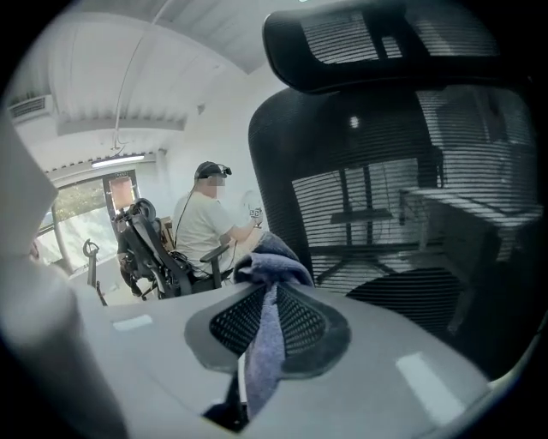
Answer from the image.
How far from the camera would you say point (283, 302) is?
(A) 8.6 cm
(B) 14.9 cm
(A) 8.6 cm
For this image, determine the depth of point (267, 279).
(A) 15.9 cm
(B) 9.5 cm
(C) 5.7 cm
(B) 9.5 cm
What's the camera's distance to point (243, 273)?
(A) 9.4 cm
(B) 35.4 cm
(C) 4.9 cm
(D) 18.3 cm
(A) 9.4 cm
is point (249, 318) further away than 4 cm from cam
(A) Yes
(B) No
(A) Yes
Report the point-to-point distance between point (267, 279) and point (243, 273).
(A) 0.9 cm
(B) 4.1 cm
(C) 0.4 cm
(D) 1.9 cm
(D) 1.9 cm
Between point (249, 318) and point (283, 302), how far is it?
(A) 2.8 cm
(B) 6.1 cm
(C) 9.1 cm
(D) 4.1 cm
(A) 2.8 cm
